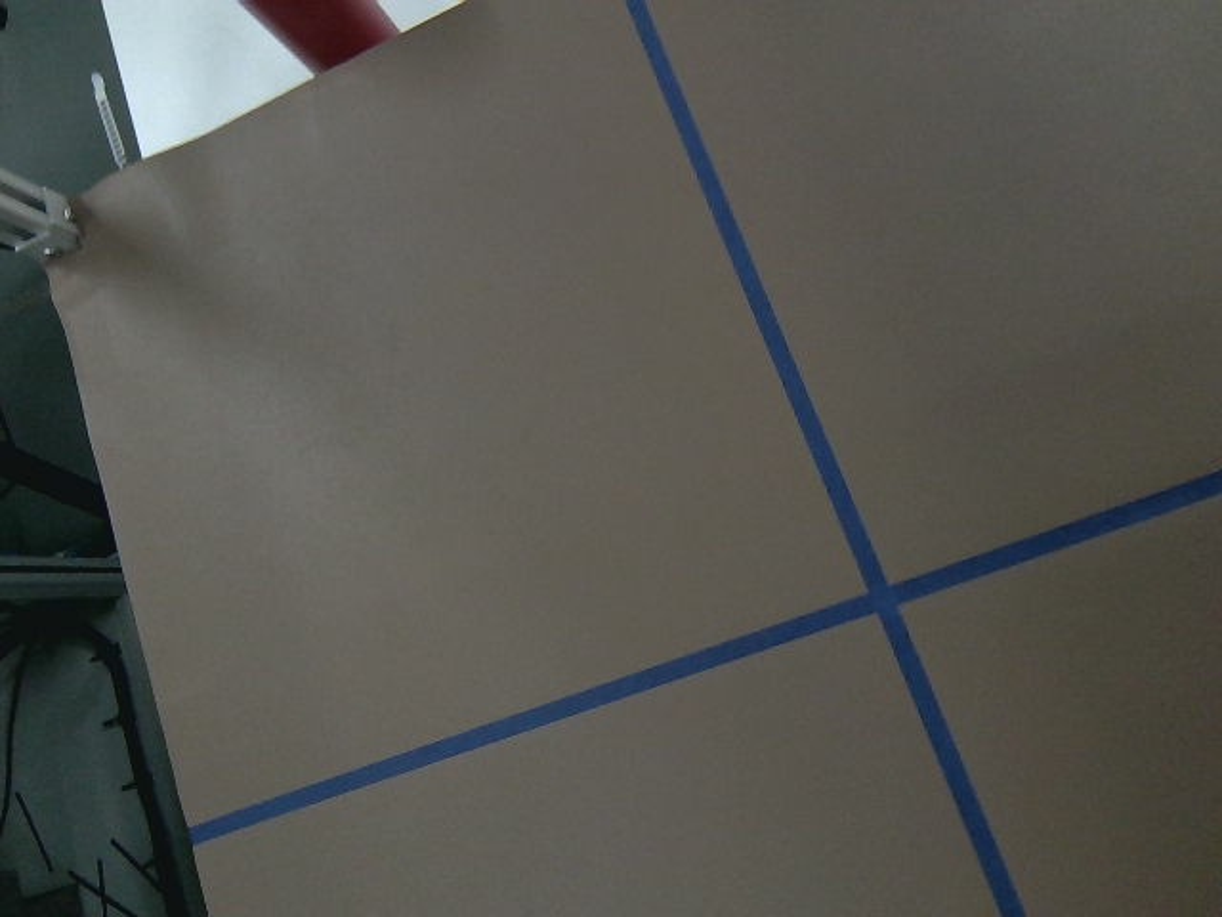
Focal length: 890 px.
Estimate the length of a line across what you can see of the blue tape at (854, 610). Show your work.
True size ≈ 39.7 cm
Opposite edges: (192, 835), (870, 603)
Size in pixels = √((870 − 192)² + (835 − 603)²) = 717 px
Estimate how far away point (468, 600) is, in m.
0.479
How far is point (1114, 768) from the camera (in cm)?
39.7
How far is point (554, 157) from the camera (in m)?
0.498
